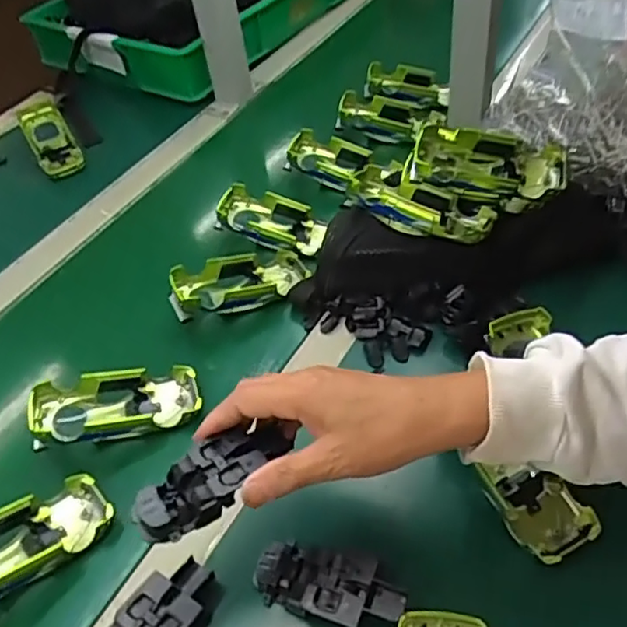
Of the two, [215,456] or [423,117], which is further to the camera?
[423,117]

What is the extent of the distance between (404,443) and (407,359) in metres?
0.200

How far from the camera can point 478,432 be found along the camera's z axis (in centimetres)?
34.7

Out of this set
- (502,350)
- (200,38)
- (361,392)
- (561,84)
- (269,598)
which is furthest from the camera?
(200,38)

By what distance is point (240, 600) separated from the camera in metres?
0.417

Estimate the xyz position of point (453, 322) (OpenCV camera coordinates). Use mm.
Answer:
(123, 8, 542)

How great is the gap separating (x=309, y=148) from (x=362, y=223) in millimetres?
179

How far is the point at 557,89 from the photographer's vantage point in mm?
662

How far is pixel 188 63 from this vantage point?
86.3 cm

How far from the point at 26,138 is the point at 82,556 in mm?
602

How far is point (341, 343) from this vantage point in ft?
1.837

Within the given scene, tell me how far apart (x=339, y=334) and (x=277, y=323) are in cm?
7.3

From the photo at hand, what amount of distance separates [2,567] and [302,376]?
0.275 metres

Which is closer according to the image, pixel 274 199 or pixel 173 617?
pixel 173 617

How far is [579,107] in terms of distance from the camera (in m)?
0.639

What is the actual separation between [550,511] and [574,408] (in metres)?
0.124

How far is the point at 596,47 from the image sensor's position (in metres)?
0.690

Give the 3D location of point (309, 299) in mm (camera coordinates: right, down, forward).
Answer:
(-4, -13, 576)

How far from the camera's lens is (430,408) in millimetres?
346

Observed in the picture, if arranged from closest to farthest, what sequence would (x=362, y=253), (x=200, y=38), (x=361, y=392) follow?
(x=361, y=392) < (x=362, y=253) < (x=200, y=38)

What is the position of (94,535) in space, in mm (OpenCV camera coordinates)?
(-158, 161, 447)

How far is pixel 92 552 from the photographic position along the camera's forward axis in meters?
0.454

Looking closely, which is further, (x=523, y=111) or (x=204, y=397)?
(x=523, y=111)
